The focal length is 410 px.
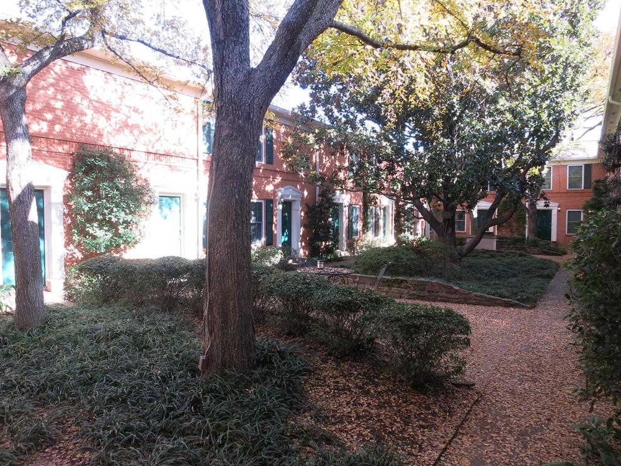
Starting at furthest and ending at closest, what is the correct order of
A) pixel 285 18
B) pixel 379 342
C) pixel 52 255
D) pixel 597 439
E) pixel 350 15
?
pixel 52 255 > pixel 350 15 > pixel 379 342 > pixel 285 18 > pixel 597 439

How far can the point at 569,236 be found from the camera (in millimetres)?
25285

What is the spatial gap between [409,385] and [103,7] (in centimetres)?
751

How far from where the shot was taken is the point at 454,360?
13.6 feet

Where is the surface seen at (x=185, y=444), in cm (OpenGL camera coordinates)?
(-91, -153, -298)

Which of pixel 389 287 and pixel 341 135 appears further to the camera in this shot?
pixel 341 135

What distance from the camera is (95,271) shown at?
7.53 meters

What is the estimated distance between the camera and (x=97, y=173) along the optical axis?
952cm

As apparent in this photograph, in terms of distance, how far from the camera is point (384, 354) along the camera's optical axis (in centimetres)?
481

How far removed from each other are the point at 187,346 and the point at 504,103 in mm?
11530

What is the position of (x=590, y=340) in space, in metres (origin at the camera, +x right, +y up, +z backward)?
(1.95, -0.75, -2.87)

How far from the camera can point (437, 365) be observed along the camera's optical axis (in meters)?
4.13

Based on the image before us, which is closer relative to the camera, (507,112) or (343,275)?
(343,275)

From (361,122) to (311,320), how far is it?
35.0 ft

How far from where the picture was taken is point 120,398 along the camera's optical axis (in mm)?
3670

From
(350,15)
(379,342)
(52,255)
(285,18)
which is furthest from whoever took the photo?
(52,255)

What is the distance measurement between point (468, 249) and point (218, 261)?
11957 mm

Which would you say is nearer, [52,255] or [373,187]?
[52,255]

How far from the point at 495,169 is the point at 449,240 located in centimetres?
333

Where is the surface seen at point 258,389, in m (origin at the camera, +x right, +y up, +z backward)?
(-0.48, -1.43, -3.77)

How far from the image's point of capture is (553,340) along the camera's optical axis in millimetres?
6330

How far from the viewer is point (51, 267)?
901cm

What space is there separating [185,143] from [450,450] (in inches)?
429
